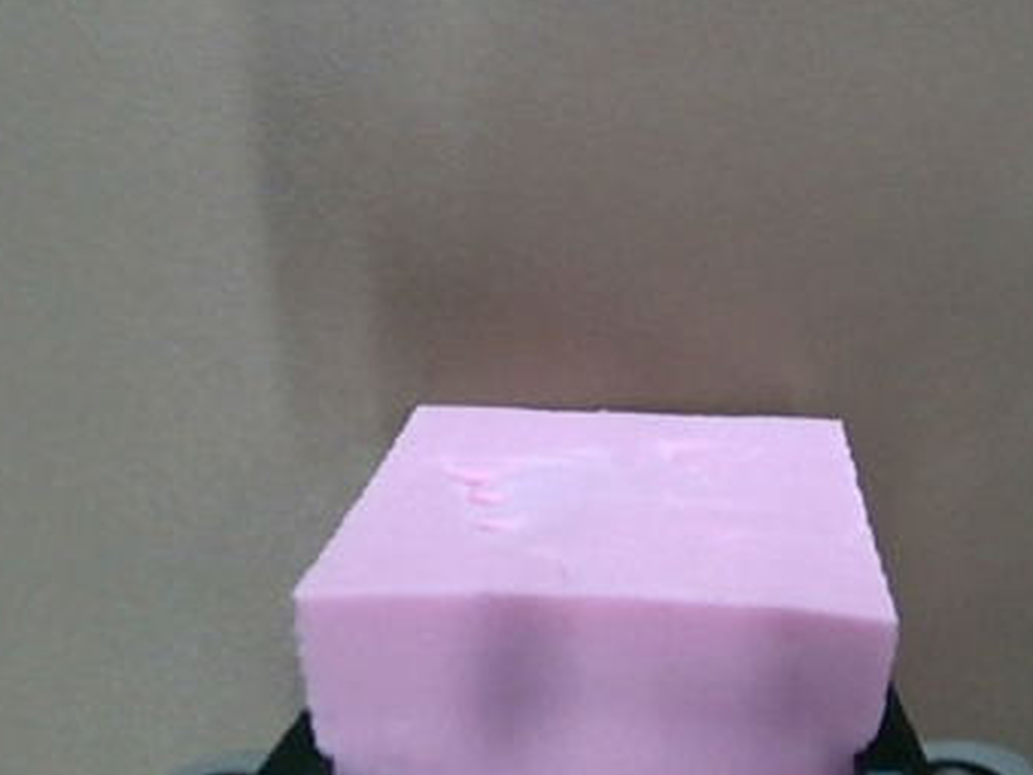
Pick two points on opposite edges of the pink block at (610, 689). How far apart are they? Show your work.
Actual span ≈ 5.9 cm
Opposite edges: (308, 689), (882, 689)
Apparent span = 882 - 308 = 574 px
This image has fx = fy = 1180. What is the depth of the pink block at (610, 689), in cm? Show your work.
Distance from the camera = focal length * actual span / apparent span = 1180 * 5.9 / 574 = 12.1 cm
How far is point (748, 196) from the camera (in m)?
0.174
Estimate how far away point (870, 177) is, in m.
0.175
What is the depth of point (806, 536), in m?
0.135
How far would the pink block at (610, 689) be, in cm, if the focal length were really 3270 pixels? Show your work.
Distance from the camera = focal length * actual span / apparent span = 3270 * 5.9 / 574 = 33.6 cm
